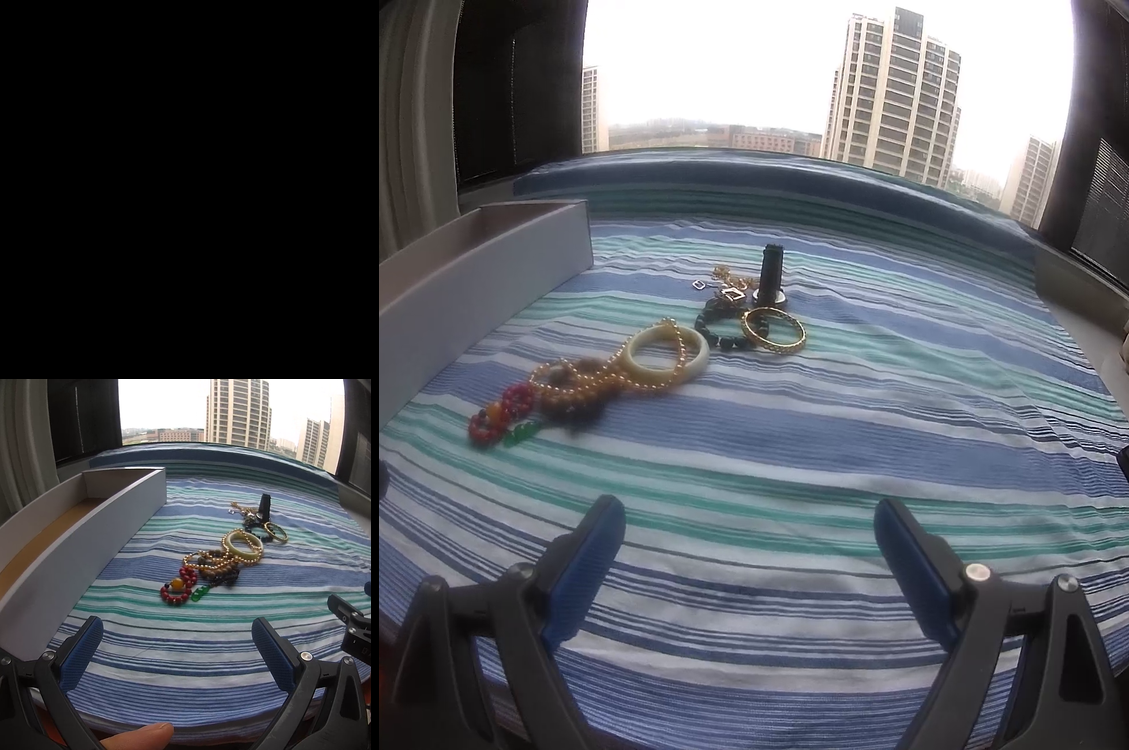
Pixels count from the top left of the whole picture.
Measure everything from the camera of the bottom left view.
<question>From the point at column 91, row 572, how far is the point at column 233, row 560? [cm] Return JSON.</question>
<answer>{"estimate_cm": 23.7}</answer>
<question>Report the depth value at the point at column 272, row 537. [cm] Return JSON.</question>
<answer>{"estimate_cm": 36.3}</answer>
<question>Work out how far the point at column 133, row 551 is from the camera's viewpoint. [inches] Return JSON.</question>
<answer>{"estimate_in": 12.6}</answer>
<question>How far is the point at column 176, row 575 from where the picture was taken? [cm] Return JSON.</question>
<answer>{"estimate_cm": 28.1}</answer>
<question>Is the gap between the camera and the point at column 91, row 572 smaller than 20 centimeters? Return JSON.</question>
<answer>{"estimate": false}</answer>
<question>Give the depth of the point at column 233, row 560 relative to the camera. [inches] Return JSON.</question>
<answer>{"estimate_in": 11.6}</answer>
